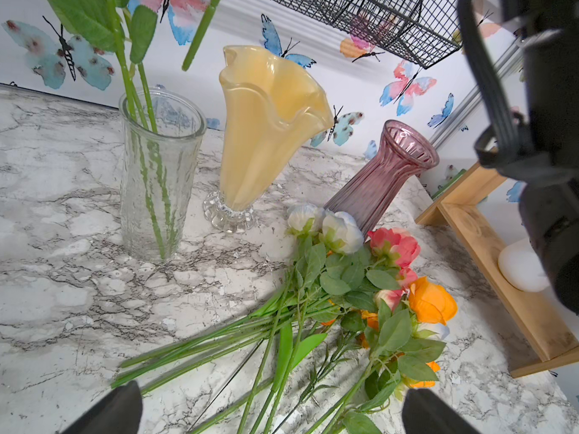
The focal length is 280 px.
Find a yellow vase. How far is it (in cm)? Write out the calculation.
Position in the image: (265, 126)
Endpoints: (226, 128), (330, 127)
Span in the image = √((330 − 226)² + (128 − 127)²) = 104 px
True span ≈ 12.2 cm
Distance = focal length × true span / span in the image = 280 × 12.2 / 104 = 32.8 cm
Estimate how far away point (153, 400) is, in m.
0.306
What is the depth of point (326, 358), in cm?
39.4
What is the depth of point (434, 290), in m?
0.411
